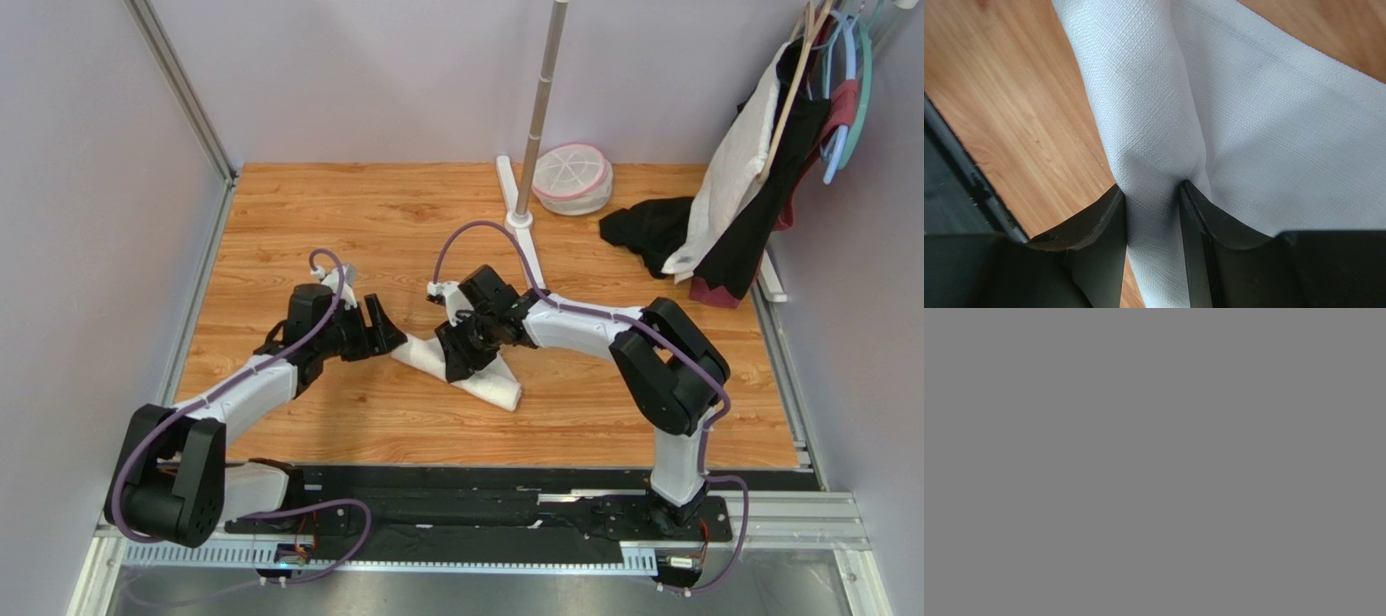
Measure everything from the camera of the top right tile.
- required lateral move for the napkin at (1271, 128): right
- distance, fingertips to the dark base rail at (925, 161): 26.1 cm
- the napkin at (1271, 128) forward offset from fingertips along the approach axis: 1.0 cm
